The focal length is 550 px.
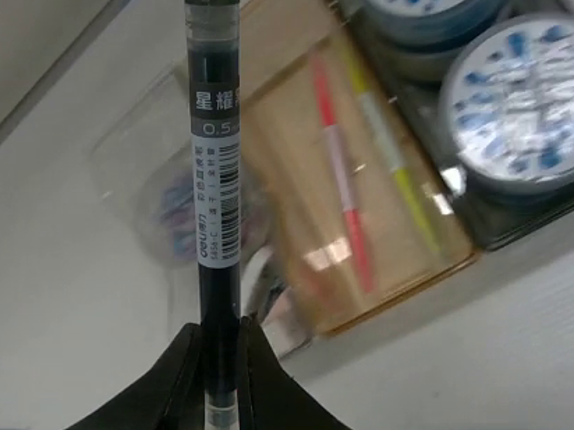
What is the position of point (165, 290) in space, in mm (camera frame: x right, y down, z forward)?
(-82, 51, 363)

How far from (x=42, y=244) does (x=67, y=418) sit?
134 mm

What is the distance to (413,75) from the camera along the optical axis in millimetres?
281

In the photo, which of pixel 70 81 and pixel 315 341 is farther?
pixel 70 81

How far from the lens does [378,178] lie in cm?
30.6

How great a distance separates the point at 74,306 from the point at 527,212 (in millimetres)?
314

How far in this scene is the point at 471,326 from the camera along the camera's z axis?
0.28m

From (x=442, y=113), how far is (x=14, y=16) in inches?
11.90

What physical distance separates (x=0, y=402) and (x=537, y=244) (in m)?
0.41

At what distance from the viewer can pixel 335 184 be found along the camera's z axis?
12.44 inches

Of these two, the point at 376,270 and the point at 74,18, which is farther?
the point at 74,18

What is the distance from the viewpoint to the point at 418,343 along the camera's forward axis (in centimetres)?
29.4

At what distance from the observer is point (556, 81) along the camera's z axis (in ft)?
0.68

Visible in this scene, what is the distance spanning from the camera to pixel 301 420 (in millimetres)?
80

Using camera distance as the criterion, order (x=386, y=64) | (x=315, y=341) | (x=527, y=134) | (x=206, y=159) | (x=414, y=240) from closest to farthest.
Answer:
(x=206, y=159)
(x=527, y=134)
(x=386, y=64)
(x=414, y=240)
(x=315, y=341)

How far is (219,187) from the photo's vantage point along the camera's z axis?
10.8cm

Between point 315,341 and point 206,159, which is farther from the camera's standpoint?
point 315,341

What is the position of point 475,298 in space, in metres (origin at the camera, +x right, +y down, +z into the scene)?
(0.096, 0.043, 0.285)

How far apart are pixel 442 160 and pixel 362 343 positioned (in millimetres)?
120

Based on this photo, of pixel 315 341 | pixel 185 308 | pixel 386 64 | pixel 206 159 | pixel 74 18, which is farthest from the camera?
pixel 74 18

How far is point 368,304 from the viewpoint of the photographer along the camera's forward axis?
11.99 inches

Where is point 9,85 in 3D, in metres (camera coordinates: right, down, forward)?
(-0.214, -0.100, 0.417)

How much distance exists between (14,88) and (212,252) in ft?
1.25
